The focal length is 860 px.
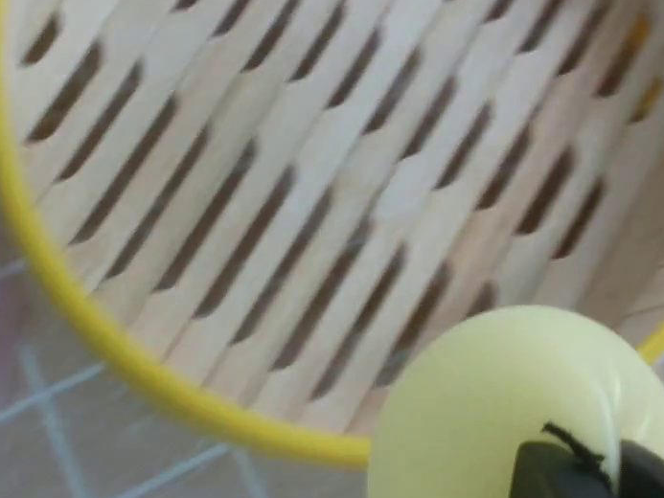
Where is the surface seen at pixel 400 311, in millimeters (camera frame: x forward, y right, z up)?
(254, 20, -18)

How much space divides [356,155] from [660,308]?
0.095m

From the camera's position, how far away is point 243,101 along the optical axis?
263 mm

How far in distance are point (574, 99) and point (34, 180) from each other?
167 millimetres

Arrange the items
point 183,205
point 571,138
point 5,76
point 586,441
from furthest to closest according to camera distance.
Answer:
point 571,138 → point 183,205 → point 5,76 → point 586,441

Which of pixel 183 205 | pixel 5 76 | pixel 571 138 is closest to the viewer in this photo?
pixel 5 76

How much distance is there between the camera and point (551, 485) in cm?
10.0

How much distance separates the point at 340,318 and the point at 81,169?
3.38 inches

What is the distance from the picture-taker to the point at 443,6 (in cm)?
28.4

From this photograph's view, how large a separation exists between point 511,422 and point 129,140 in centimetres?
17.0

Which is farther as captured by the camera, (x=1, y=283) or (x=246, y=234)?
(x=246, y=234)

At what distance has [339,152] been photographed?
0.265m

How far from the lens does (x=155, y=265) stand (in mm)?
244

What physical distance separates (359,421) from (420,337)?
0.104 ft

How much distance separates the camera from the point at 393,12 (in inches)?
11.07

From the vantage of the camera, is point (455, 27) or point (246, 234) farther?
point (455, 27)

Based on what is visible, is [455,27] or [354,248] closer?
[354,248]

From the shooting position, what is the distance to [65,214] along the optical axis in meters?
0.241

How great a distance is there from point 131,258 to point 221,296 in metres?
0.028

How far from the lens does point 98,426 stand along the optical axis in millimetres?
259

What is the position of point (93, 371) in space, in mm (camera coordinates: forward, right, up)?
(263, -74, -38)

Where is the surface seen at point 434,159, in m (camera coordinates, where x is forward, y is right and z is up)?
(0.270, 0.031, 0.027)

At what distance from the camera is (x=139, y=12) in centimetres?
25.9
